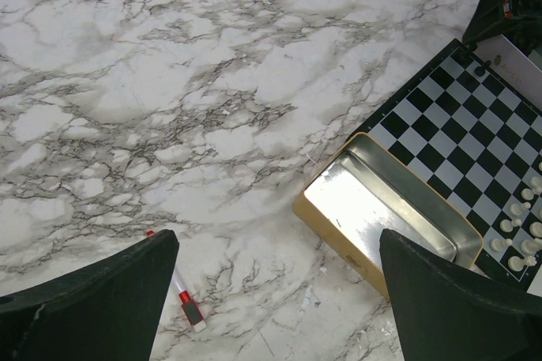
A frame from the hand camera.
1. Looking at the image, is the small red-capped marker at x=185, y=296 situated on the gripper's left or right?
Left.
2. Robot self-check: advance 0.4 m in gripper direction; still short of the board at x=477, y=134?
Nope.
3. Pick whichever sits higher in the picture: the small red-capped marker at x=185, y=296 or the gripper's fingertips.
The gripper's fingertips.
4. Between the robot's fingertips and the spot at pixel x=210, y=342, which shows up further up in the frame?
The robot's fingertips.
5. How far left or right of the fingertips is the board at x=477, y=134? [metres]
Right: 0.267 m.
